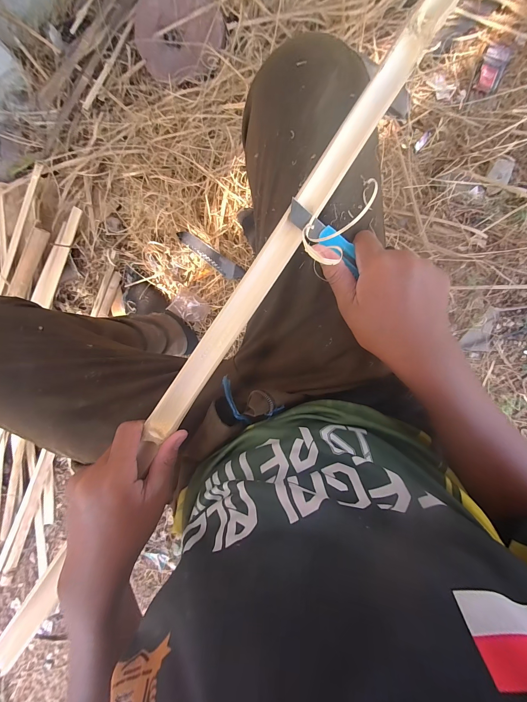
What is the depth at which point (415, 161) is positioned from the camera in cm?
63.3

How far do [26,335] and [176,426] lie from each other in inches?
8.41

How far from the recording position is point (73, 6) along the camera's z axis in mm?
700

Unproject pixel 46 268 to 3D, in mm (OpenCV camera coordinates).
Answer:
(-595, -227, 761)

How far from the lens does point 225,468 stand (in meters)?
0.279

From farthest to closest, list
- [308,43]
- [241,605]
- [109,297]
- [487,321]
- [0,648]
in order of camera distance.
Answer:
[109,297]
[487,321]
[0,648]
[308,43]
[241,605]

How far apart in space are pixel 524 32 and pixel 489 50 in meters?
0.082

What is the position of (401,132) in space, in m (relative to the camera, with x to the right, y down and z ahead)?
(0.327, -0.518, 0.630)

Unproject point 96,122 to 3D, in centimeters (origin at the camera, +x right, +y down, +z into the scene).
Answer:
(-43.2, -59.4, 70.3)

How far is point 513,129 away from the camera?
0.593m

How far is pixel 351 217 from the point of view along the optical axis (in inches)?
10.11

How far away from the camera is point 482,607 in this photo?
13.3 cm

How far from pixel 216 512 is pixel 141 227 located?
0.732 meters

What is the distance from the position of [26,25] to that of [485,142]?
3.751 ft

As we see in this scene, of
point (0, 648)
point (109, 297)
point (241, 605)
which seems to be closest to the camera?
point (241, 605)

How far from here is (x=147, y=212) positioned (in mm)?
696

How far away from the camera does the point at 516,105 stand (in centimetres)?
59.6

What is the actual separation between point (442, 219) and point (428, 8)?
1.650 feet

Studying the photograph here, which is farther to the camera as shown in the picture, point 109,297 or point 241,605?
point 109,297

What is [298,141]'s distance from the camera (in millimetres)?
239

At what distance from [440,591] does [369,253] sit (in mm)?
228

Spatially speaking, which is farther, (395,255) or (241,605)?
(395,255)

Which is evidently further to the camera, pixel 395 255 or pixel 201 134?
pixel 201 134
